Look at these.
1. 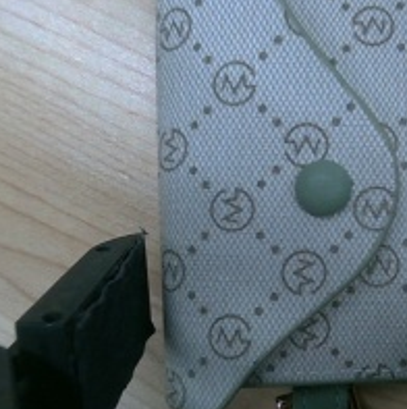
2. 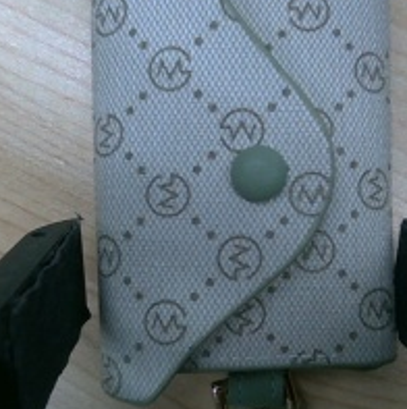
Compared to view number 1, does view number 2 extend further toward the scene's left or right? Right
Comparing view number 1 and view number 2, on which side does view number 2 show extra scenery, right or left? Right
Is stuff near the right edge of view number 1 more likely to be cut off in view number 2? No
